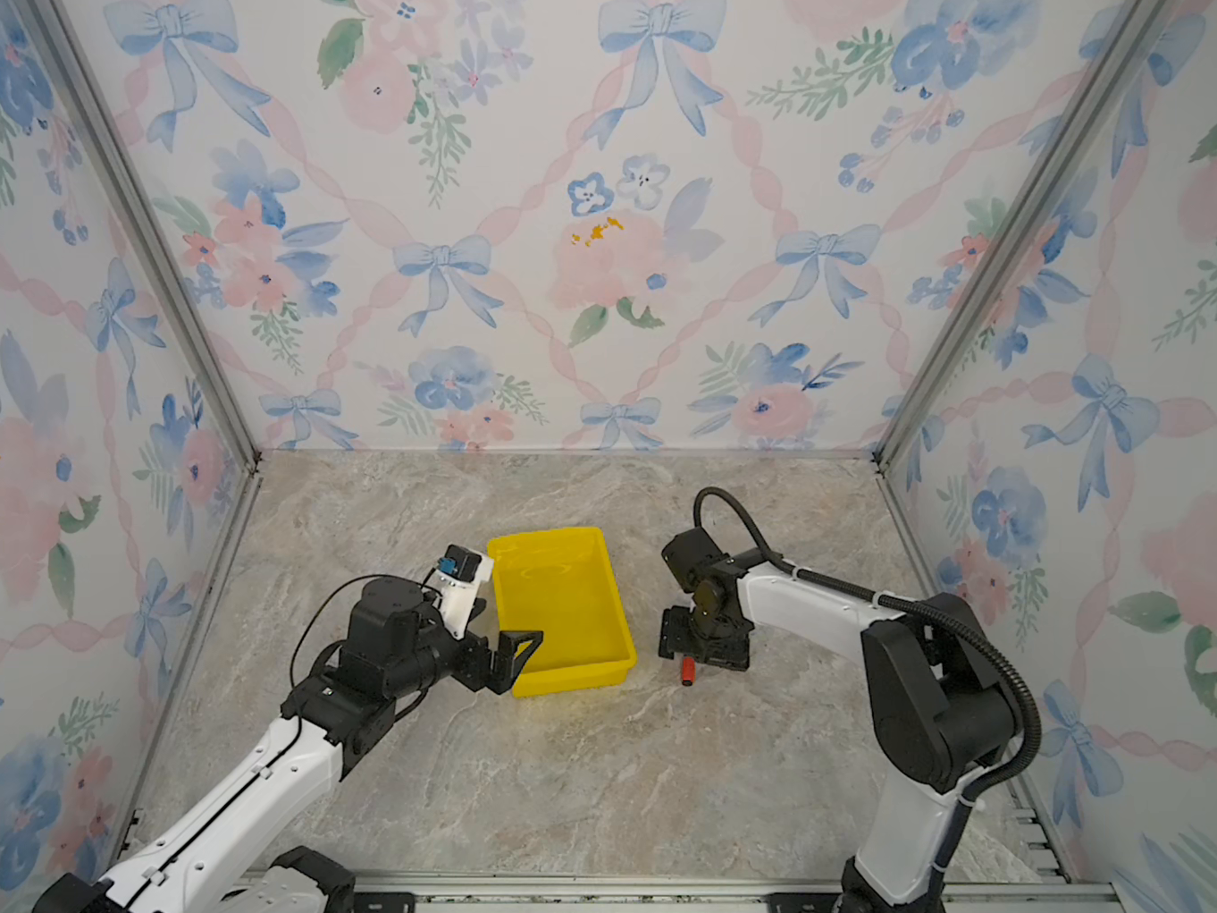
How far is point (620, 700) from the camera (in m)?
0.93
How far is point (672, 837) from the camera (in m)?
0.82
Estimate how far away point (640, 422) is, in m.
1.22
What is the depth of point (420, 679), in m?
0.67
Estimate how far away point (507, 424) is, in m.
1.21
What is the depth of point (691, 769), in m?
0.88
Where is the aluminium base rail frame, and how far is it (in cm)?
(678, 912), 77.7 cm
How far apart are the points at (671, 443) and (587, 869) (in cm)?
75.2
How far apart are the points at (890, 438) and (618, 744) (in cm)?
76.5
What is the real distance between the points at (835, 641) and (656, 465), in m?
0.66
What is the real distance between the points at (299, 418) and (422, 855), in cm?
76.6
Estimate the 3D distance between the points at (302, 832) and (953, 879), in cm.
78.6
